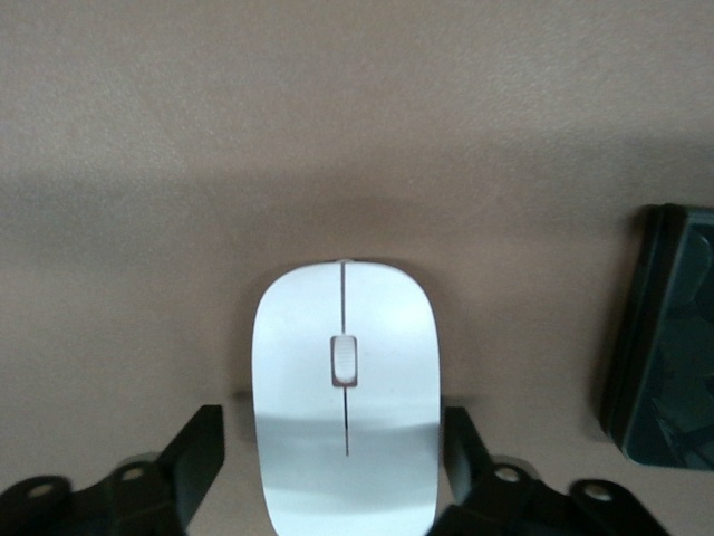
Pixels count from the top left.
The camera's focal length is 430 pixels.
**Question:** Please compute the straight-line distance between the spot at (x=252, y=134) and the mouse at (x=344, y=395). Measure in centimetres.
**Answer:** ~8.2cm

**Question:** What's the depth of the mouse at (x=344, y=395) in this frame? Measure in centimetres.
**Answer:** ~12.6cm

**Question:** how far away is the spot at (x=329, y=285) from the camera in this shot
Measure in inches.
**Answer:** ~4.8in

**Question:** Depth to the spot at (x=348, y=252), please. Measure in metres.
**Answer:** ~0.136m

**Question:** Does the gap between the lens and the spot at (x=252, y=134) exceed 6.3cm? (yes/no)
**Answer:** Yes

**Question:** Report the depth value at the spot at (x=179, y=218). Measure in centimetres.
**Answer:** ~13.5cm

